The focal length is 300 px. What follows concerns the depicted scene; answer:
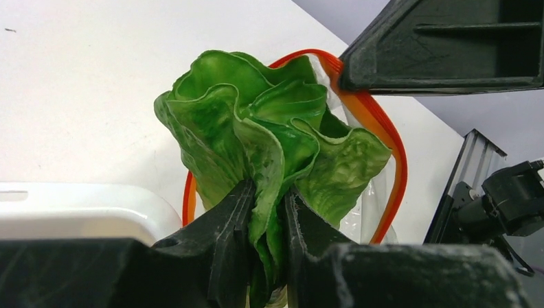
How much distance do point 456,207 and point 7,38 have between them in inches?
28.51

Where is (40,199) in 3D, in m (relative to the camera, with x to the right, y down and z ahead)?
(-0.135, 0.026, 0.176)

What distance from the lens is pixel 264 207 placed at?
0.10 meters

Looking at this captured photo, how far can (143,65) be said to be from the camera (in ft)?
1.50

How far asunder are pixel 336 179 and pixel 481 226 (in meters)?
0.46

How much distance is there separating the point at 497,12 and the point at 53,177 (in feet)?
1.30

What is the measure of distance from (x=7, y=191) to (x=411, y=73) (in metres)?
0.22

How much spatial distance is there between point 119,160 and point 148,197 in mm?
192

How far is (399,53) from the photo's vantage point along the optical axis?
4.49 inches

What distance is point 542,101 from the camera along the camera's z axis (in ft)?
1.95

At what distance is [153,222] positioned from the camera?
19.1 cm

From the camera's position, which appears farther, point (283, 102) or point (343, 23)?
point (343, 23)

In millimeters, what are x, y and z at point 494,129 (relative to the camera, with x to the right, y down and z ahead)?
(519, -56, 675)

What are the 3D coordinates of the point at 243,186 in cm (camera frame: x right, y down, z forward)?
(-1.2, 1.4, 12.9)

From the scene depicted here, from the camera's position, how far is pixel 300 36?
0.67m

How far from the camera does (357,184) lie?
123mm

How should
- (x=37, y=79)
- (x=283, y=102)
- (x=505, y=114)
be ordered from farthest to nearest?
(x=505, y=114) → (x=37, y=79) → (x=283, y=102)

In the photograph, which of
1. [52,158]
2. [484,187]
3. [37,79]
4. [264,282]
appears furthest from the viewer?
[484,187]

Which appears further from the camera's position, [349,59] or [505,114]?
[505,114]

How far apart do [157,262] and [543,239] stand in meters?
0.76

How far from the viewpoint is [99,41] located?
456 millimetres

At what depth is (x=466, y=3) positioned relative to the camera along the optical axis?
4.57 inches

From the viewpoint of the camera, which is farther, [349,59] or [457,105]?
[457,105]
